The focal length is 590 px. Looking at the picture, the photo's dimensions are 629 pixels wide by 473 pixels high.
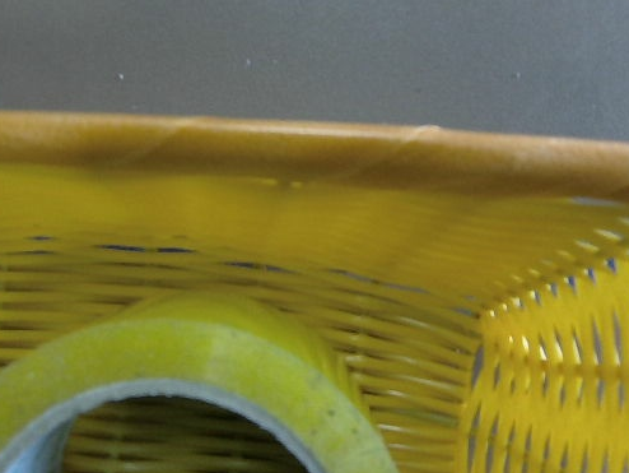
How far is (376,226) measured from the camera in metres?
0.136

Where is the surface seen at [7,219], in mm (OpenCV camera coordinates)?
(-77, -4, 144)

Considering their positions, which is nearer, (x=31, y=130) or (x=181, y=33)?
(x=31, y=130)

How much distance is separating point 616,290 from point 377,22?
0.325 ft

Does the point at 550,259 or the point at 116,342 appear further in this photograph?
the point at 550,259

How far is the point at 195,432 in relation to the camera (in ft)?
0.558

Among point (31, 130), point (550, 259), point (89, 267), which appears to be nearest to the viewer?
point (31, 130)

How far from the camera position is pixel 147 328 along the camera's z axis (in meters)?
0.118

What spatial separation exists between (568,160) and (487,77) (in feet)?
0.243

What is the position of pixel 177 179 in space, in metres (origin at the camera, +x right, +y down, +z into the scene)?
(-0.027, -0.011, 0.115)

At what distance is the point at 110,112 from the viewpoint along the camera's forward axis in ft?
0.573

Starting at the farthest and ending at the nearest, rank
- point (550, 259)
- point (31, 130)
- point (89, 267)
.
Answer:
point (89, 267)
point (550, 259)
point (31, 130)

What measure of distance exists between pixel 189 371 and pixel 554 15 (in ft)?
0.480

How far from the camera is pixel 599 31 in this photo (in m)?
0.177

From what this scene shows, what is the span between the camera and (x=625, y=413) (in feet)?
0.437

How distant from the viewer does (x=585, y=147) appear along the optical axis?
0.364 feet

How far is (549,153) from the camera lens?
110 millimetres

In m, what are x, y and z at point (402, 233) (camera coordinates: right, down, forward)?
(0.021, -0.001, 0.139)

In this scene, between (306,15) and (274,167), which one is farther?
(306,15)

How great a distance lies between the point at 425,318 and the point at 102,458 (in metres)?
0.100

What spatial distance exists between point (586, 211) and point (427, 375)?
72mm

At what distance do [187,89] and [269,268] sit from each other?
0.196 ft

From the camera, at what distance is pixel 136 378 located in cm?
11.8
